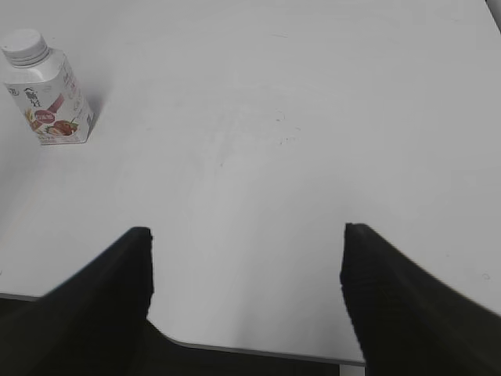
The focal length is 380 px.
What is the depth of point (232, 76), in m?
0.503
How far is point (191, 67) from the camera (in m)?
0.515
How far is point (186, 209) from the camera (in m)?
0.381
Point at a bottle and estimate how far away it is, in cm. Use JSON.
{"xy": [49, 93], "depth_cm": 37.8}
